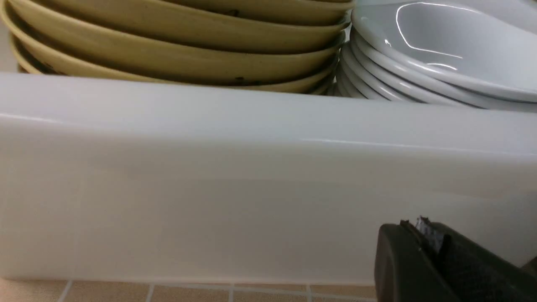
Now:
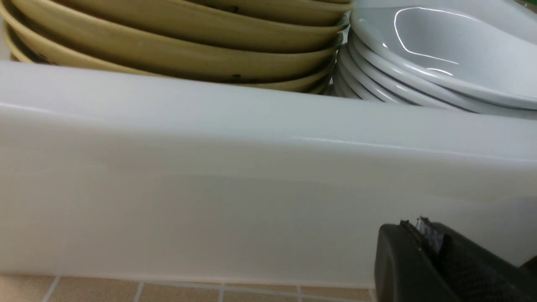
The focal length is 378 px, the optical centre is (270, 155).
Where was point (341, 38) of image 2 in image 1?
[344, 36]
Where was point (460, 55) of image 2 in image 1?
[464, 49]
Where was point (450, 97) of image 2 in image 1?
[454, 92]
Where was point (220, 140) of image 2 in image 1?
[224, 144]
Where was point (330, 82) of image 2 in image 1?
[334, 81]
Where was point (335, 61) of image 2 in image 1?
[338, 60]
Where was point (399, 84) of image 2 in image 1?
[402, 82]
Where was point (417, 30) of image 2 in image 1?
[420, 25]
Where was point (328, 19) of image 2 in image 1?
[329, 18]
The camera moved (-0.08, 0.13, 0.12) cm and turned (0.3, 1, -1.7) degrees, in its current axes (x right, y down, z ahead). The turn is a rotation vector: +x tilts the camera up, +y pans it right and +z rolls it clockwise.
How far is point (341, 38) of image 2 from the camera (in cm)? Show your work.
Same point in image 1: (344, 36)
Lens distortion: small
With the camera's turn undone = (344, 36) rotated by (-0.3, -1, 1.7) degrees = (341, 41)
Parallax in y = 41 − 38 = 3 px, too small to triangulate
Depth ≈ 22.7 cm
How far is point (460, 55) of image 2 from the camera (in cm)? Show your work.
Same point in image 1: (464, 49)
Lens distortion: small
With the camera's turn undone = (464, 49) rotated by (-0.3, -1, 1.7) degrees = (458, 58)
Parallax in y = 58 − 55 = 3 px, too small to triangulate
Depth ≈ 25.9 cm
